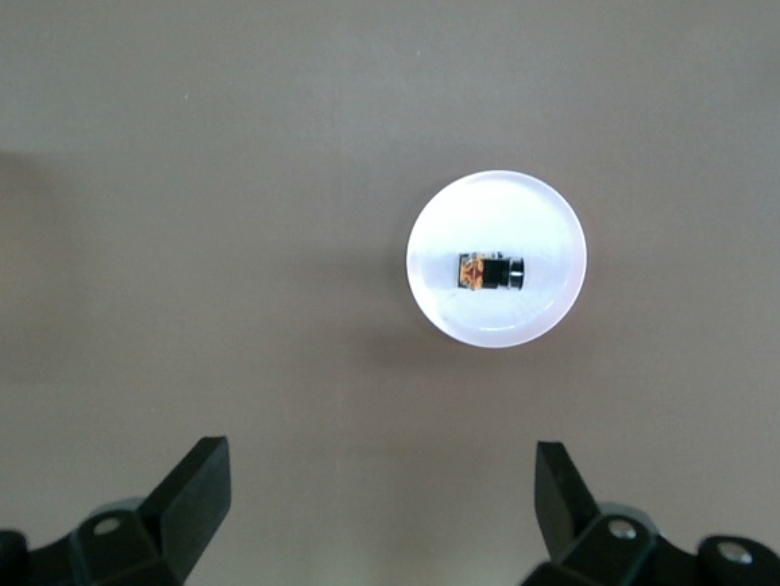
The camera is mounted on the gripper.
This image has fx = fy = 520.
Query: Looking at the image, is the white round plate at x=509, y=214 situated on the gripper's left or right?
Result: right
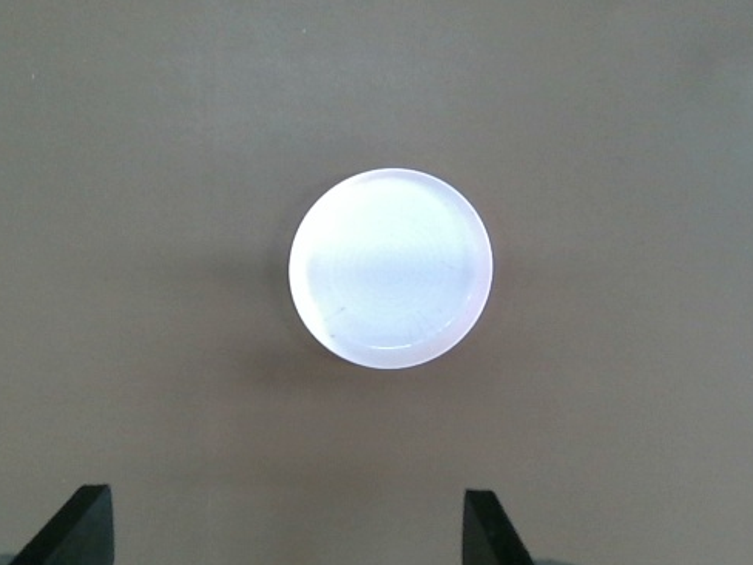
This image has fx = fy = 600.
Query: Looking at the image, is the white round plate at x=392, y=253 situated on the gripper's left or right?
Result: right
